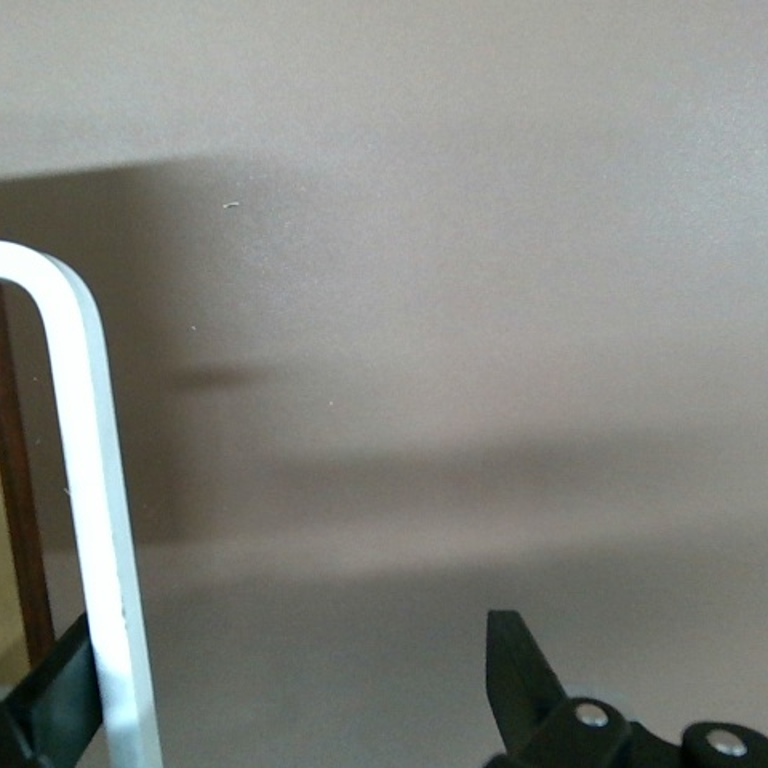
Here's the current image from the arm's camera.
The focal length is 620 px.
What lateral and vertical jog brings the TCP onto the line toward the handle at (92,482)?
left: 4.1 centimetres; up: 4.7 centimetres

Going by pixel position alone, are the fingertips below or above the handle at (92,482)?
below

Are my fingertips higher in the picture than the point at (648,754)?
yes

